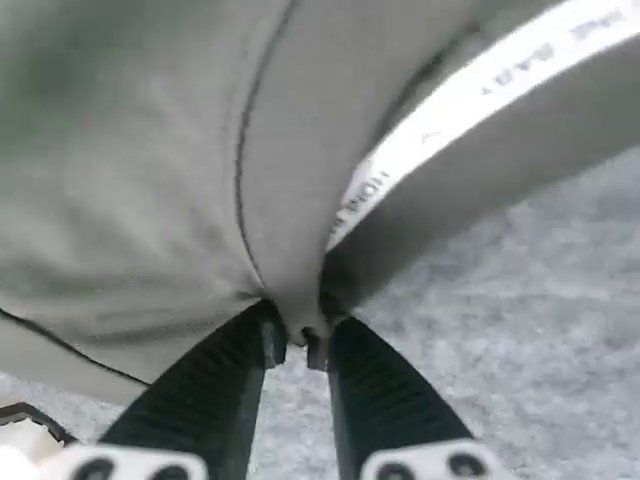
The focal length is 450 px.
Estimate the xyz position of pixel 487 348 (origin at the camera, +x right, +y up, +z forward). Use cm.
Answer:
(4.4, -2.9, 11.8)

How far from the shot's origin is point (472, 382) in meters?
0.127

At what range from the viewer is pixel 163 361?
14.6 centimetres

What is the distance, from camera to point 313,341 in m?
0.123

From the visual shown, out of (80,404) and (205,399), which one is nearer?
(205,399)

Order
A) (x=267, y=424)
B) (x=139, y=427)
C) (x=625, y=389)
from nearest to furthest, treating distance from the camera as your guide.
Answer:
(x=139, y=427) → (x=625, y=389) → (x=267, y=424)

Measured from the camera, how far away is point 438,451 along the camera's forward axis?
76 millimetres

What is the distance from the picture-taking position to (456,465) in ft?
0.244

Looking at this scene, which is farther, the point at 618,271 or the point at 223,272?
the point at 223,272

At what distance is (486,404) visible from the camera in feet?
0.432

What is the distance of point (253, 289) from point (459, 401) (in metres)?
0.069

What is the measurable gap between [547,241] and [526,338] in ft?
0.098

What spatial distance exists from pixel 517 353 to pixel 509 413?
26 millimetres

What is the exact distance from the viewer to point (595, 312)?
0.339ft

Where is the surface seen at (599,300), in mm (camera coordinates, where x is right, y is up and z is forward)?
(63, -14, 101)

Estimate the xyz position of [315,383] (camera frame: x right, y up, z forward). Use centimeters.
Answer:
(0.0, -4.7, 14.5)

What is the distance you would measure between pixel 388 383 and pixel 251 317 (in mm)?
41

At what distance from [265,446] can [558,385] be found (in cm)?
11.0

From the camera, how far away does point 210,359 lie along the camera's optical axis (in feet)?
0.339

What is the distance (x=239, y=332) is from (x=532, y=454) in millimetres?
101

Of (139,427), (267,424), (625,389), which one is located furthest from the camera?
(267,424)

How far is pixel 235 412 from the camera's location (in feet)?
0.296

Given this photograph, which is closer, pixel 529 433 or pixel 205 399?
pixel 205 399
